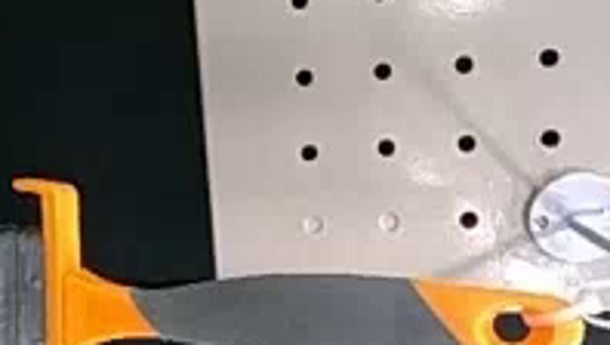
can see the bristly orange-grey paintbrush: yes
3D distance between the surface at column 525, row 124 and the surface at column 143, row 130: 0.163 meters
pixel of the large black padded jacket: not in frame
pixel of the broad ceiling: not in view
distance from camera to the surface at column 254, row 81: 0.264 meters
